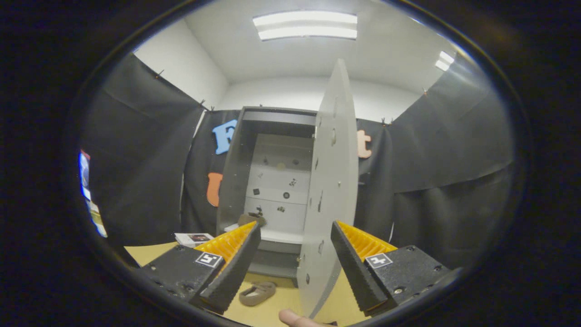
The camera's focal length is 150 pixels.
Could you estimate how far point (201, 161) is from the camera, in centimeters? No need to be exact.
101
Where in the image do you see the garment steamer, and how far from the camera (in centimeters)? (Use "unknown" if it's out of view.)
unknown
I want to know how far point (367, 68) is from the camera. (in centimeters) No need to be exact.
128
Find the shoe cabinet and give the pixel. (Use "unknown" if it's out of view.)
(236, 172)
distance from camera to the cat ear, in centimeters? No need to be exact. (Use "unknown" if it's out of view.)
unknown
